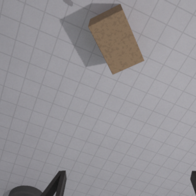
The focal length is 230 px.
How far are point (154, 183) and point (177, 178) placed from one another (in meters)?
0.057

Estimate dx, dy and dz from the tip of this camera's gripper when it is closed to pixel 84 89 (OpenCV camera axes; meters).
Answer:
(-0.044, -0.061, 0.309)

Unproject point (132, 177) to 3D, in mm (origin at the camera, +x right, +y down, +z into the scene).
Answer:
(84, 192, 560)

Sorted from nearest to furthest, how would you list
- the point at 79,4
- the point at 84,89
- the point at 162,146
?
the point at 79,4 → the point at 84,89 → the point at 162,146

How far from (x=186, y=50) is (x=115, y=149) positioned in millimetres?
258

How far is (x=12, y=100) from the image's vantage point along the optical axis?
1.515 feet

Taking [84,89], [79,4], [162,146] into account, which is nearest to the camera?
[79,4]

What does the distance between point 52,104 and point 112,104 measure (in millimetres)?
117

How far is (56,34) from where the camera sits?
39.6 cm

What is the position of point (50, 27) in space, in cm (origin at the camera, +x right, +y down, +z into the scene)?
(-7.9, -11.6, 39.1)

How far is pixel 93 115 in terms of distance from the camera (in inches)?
18.67

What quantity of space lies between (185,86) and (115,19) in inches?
7.86

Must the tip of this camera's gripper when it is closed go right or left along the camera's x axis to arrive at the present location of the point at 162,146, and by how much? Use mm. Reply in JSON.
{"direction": "right", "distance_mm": 124}

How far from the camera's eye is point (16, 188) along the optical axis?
577mm

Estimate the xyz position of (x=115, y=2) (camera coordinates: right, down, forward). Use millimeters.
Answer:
(27, -151, 368)

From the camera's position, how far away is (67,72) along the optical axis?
429 mm

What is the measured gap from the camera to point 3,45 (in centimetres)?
40.8

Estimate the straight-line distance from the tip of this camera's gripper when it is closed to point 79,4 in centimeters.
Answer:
30.7

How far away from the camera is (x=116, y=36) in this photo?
338 millimetres

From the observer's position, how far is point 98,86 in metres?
0.441

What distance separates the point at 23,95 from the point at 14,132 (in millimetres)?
96

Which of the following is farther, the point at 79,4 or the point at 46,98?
the point at 46,98

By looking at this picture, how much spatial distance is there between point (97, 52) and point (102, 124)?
15.5 cm

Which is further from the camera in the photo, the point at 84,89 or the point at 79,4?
the point at 84,89

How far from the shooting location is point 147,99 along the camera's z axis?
1.487ft

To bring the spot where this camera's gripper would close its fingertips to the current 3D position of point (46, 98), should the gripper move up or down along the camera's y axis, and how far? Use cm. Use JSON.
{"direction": "up", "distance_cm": 4.4}
